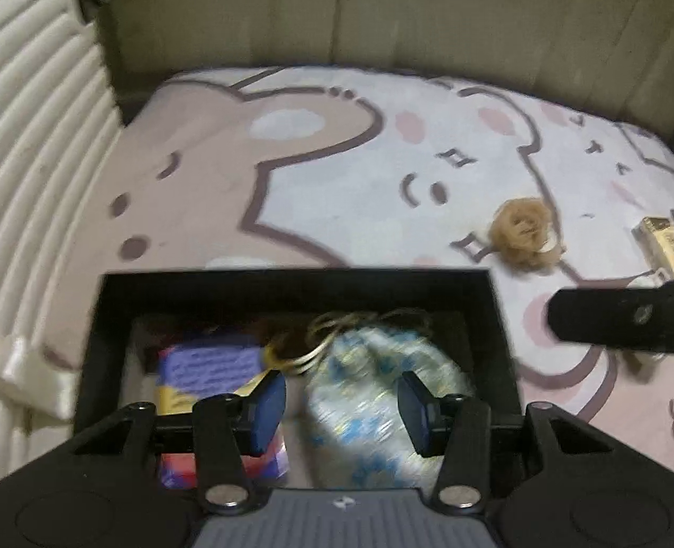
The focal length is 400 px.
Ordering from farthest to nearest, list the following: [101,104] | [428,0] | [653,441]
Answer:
[428,0], [101,104], [653,441]

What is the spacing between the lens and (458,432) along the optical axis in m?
0.081

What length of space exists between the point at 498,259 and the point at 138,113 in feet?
1.232

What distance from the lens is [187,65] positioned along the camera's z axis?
0.391 metres

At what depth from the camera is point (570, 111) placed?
16.04 inches

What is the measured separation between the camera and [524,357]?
232 millimetres

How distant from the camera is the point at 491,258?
271 millimetres

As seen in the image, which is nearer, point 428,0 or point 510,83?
point 428,0

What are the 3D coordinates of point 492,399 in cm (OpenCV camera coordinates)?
(7.5, 6.0, 17.3)

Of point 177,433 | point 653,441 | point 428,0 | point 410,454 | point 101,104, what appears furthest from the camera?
point 428,0

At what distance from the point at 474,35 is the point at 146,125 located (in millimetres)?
365

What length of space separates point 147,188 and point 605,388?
0.379 m

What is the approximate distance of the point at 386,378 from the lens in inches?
7.51

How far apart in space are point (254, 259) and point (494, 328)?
0.158 metres

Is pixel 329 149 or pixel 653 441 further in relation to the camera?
pixel 329 149

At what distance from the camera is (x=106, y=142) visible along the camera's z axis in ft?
1.021

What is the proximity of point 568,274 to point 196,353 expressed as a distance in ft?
0.887

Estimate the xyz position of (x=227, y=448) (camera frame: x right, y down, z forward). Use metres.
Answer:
(-0.023, 0.036, 0.075)

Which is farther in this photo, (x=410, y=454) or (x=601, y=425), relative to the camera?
(x=601, y=425)

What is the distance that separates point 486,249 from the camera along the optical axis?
0.275 metres

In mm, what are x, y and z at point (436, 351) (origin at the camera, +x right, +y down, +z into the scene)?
(51, 39, 195)

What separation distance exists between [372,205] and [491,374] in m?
0.159

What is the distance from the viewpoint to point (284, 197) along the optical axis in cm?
28.9
